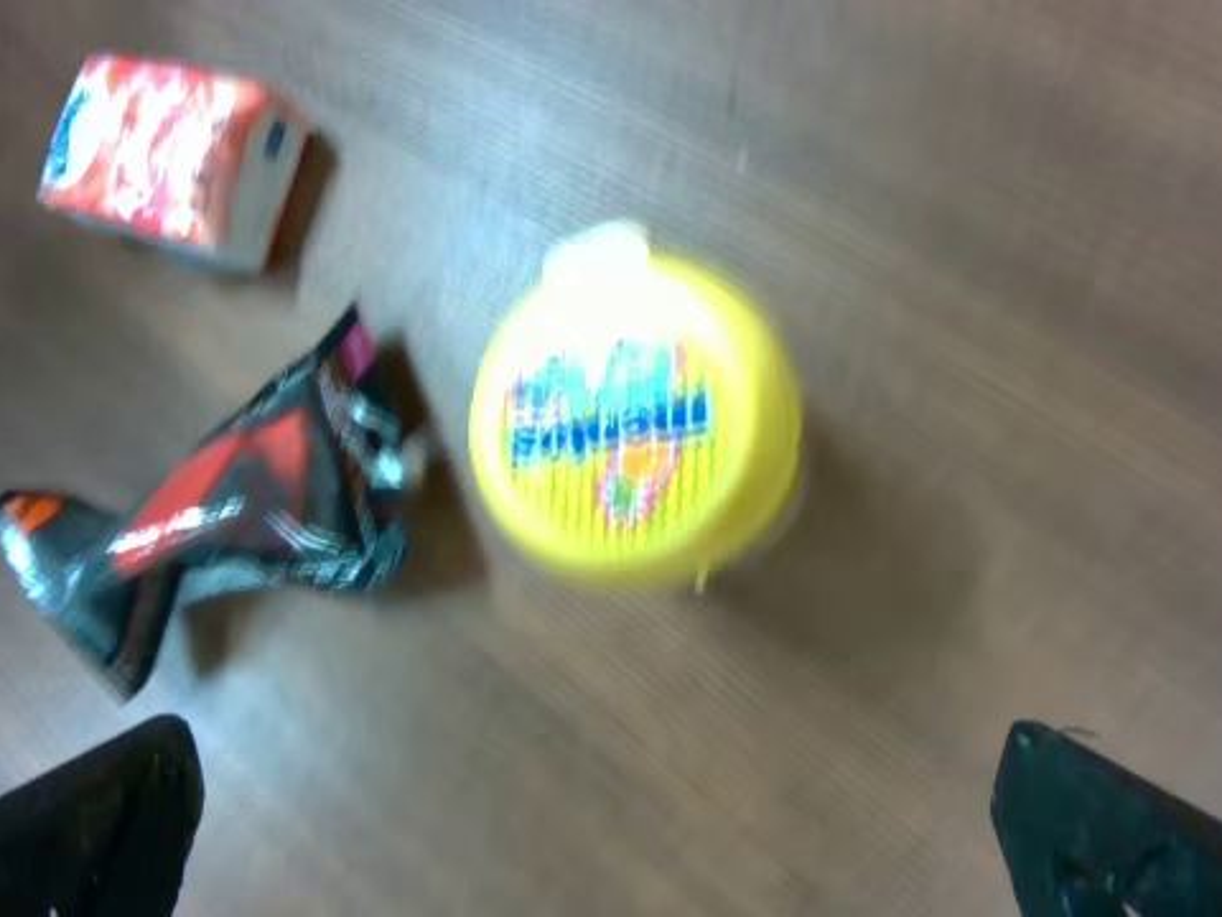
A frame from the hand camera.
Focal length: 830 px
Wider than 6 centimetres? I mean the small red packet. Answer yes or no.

yes

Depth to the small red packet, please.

24.0 centimetres

